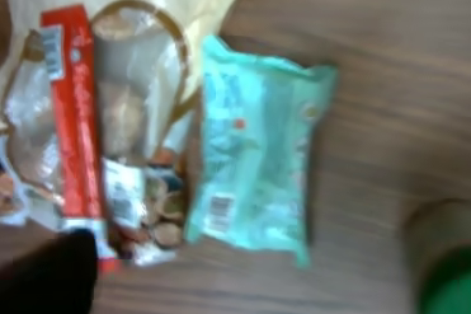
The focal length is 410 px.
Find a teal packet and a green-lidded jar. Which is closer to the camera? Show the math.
Teal packet: at (259, 159), depth: about 23.3 cm
Green-lidded jar: at (464, 280), depth: about 16.8 cm
Depths: 16.8 < 23.3
Answer: green-lidded jar
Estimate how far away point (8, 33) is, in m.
0.279
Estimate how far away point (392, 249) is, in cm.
25.2
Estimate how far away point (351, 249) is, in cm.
25.6
